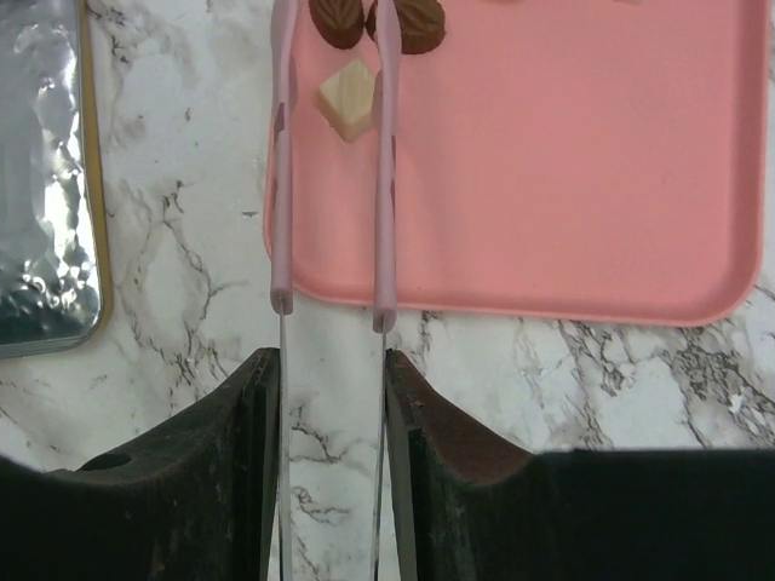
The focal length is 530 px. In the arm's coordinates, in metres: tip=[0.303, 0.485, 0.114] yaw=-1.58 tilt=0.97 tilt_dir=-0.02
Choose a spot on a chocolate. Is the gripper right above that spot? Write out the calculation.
Chocolate: at (422, 24)
Spot straight below the gripper: (337, 353)
Gap right in the image ≈ 0.038 m
Gap up in the image ≈ 0.145 m
Image right, in the arm's axes = (cos(yaw), sin(yaw)) = (cos(-1.58), sin(-1.58)) = (-0.009, -1.000)
Image up, in the arm's axes = (-sin(yaw), cos(yaw)) = (1.000, -0.009)
Move = gap right × image right + gap up × image up = 0.038 × (-0.009, -1.000) + 0.145 × (1.000, -0.009) = (0.145, -0.039) m
Target = tip + move = (0.303, 0.485) + (0.145, -0.039) = (0.448, 0.446) m
Distance to move = √(0.145² + (-0.039)²) = 0.150 m
Lined up (within 0.02 m)? 0.150 ≥ 0.02, so no
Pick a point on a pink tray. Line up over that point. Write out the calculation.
Pink tray: at (581, 105)
Spot straight below the gripper: (337, 353)
Gap right in the image ≈ 0.114 m
Gap up in the image ≈ 0.114 m
Image right, in the arm's axes = (cos(yaw), sin(yaw)) = (cos(-1.58), sin(-1.58)) = (-0.009, -1.000)
Image up, in the arm's axes = (-sin(yaw), cos(yaw)) = (1.000, -0.009)
Move = gap right × image right + gap up × image up = 0.114 × (-0.009, -1.000) + 0.114 × (1.000, -0.009) = (0.113, -0.115) m
Target = tip + move = (0.303, 0.485) + (0.113, -0.115) = (0.416, 0.370) m
Distance to move = √(0.113² + (-0.115)²) = 0.161 m
Lined up already (within 0.02 m)? 0.161 ≥ 0.02, so no
